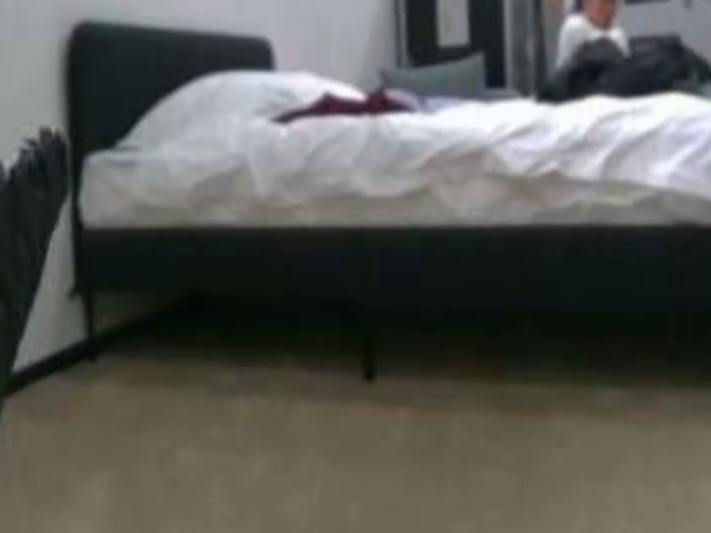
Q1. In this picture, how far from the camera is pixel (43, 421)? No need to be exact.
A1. ~2.2 metres

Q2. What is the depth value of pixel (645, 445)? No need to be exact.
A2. ~1.8 metres

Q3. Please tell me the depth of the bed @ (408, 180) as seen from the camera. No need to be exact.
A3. ~2.3 metres

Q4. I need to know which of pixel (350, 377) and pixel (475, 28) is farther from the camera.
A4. pixel (475, 28)

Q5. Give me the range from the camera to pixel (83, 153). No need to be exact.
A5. ~2.6 metres

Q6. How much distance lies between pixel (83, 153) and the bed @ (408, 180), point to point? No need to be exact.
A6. ~1.1 metres

